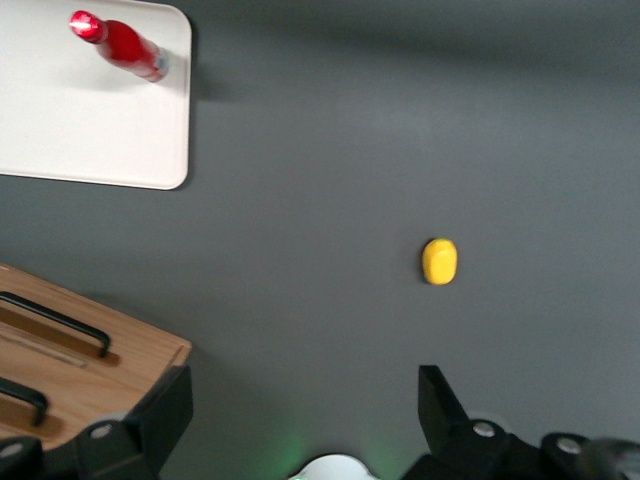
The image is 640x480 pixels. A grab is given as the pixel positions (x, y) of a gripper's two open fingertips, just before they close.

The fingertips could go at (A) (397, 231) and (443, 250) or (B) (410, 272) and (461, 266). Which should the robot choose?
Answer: B

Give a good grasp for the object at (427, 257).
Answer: [[417, 244], [460, 266]]

